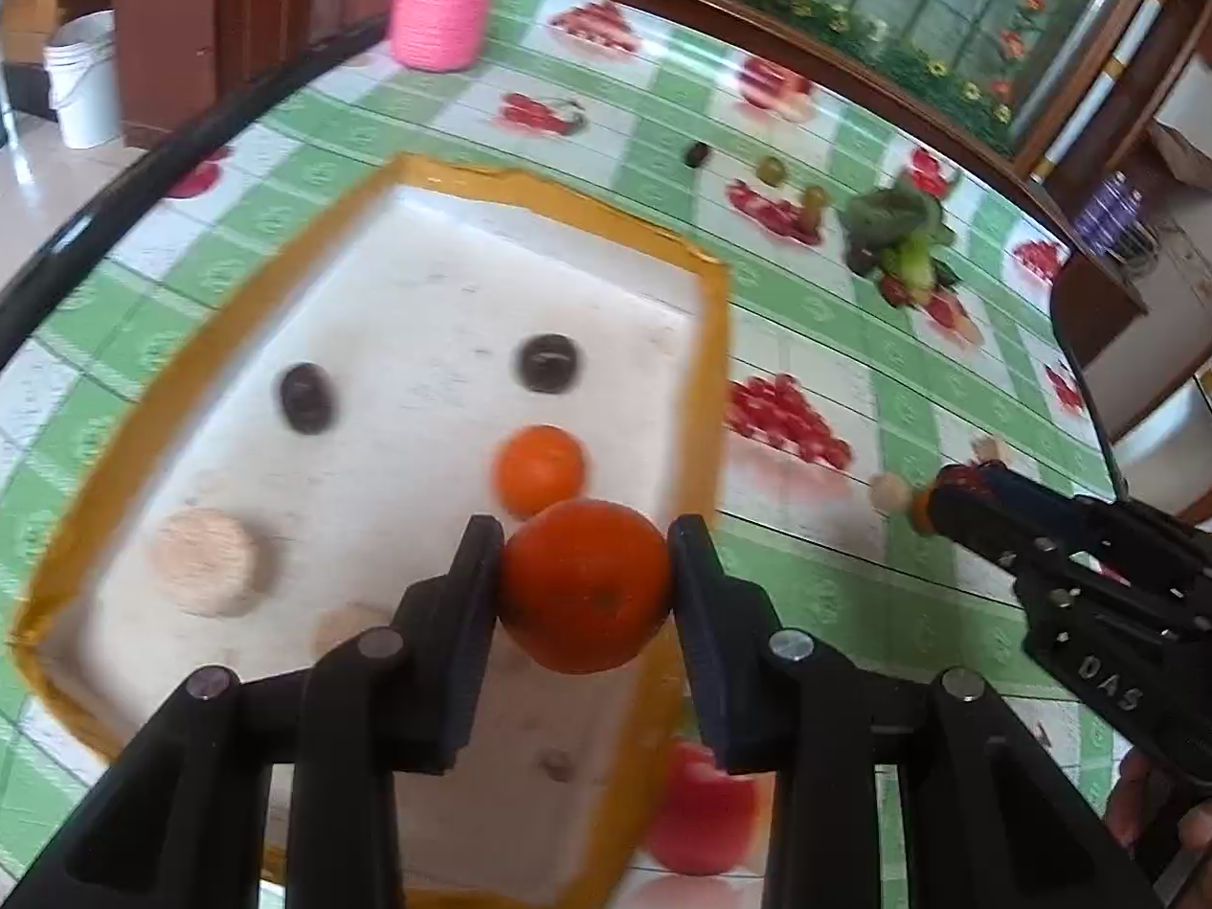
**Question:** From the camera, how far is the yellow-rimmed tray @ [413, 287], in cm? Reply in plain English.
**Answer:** Close to 26.8 centimetres.

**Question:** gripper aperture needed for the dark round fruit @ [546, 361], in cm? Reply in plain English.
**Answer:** Probably around 2.6 centimetres.

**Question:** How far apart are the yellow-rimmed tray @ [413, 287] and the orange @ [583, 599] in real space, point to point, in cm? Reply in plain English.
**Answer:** 20.6 centimetres or so.

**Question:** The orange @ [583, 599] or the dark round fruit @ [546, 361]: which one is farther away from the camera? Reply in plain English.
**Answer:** The dark round fruit is the farther one.

